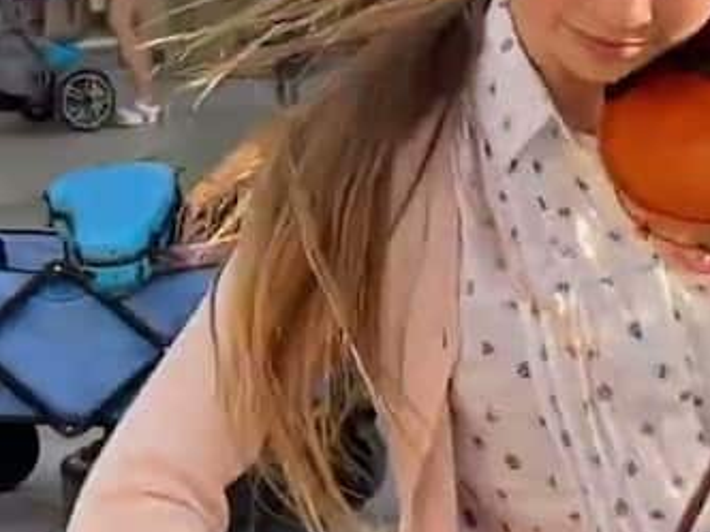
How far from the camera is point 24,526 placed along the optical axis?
199 inches

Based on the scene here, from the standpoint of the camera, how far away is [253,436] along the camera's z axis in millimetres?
1688

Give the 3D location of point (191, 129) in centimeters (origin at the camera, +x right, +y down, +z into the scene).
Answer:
(-62, -52, 949)

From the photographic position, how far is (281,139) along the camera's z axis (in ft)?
5.84

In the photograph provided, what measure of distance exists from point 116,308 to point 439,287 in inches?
122

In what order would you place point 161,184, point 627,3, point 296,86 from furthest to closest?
point 161,184 → point 296,86 → point 627,3

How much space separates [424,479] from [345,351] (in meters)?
0.10

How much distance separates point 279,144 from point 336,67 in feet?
0.24

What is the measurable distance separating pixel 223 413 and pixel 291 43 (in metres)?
0.33

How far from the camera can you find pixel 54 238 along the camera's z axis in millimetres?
5129

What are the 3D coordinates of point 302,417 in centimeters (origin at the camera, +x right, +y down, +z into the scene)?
(-4, 10, 172)

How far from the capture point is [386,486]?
1.94 m

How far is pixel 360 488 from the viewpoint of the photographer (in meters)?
2.12

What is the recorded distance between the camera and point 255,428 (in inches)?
66.5

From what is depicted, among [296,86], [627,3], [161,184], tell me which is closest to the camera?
[627,3]

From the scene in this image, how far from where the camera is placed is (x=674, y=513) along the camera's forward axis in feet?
5.63

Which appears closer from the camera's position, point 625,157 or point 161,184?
point 625,157

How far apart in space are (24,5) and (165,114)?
902mm

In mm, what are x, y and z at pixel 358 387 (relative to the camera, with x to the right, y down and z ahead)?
(2, 85, 1766)

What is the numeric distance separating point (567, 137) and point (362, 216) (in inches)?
6.5

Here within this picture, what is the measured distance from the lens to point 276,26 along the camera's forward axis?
1871 mm
